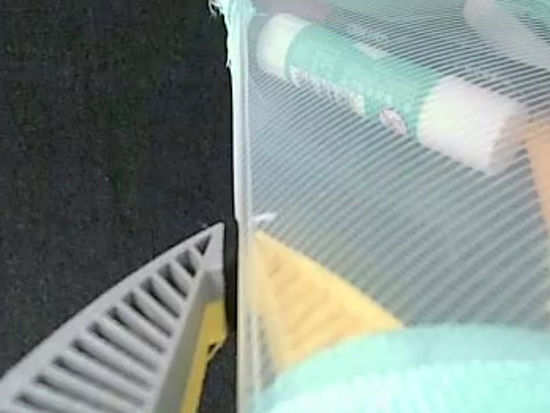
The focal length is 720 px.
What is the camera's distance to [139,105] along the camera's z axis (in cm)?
23.1

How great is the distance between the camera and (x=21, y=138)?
0.23 m

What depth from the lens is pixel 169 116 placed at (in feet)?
0.76

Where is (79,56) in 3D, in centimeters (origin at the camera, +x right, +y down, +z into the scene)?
(-6.2, -4.8, 22.5)

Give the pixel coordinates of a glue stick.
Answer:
[381, 87]

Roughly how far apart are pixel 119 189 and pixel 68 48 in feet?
0.16

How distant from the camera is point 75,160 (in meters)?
0.24

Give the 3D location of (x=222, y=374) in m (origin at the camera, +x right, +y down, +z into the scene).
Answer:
(-0.019, 0.059, 0.264)

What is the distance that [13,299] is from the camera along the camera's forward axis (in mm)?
254

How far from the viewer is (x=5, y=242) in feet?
0.81

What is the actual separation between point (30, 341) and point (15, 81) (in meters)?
0.09

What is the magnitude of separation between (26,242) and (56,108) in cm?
4.8

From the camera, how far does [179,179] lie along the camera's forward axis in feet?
0.78

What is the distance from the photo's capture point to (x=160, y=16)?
0.22 metres

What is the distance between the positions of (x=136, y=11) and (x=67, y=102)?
1.47 inches
